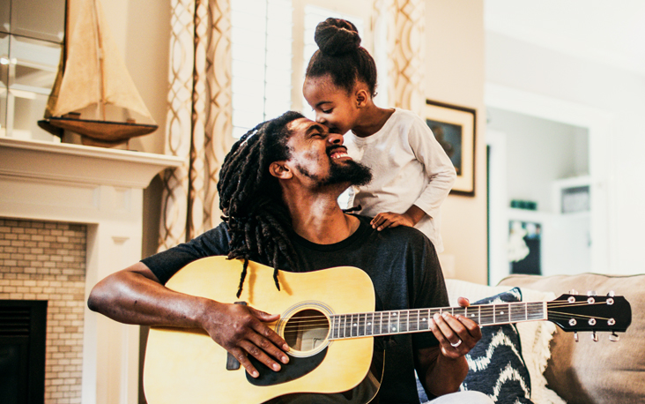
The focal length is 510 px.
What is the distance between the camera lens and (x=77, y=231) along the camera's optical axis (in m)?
2.09

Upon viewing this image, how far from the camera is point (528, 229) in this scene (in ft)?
18.3

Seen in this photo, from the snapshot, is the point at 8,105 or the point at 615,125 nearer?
the point at 8,105

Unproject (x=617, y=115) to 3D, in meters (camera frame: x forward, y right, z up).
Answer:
(4.97, 2.87, 0.84)

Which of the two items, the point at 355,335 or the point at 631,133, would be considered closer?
the point at 355,335

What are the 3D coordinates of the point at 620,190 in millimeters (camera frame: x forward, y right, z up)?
(4941, 2882, 115)

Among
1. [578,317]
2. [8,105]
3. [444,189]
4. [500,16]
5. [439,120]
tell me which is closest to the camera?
[578,317]

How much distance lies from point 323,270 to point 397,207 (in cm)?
42

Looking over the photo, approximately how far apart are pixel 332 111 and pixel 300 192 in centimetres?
26

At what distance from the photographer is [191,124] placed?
7.42 ft

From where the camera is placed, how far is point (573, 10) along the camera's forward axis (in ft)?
13.4

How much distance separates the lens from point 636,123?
5.03m

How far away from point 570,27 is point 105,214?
13.6ft

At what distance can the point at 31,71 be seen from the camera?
2.06 meters

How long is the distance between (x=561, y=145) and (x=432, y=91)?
12.2 ft

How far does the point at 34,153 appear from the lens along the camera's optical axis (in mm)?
1897

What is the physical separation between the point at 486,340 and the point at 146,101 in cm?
174

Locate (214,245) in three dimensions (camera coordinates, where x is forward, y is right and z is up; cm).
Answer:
(140, -30, -12)

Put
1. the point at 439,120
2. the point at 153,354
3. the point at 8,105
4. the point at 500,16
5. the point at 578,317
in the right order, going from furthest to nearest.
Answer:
the point at 500,16
the point at 439,120
the point at 8,105
the point at 153,354
the point at 578,317

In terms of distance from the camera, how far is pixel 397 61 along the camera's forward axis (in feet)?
9.11

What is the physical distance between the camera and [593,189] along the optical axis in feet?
16.9

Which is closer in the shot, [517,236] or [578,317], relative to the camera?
[578,317]

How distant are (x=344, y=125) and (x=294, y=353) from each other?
682 mm
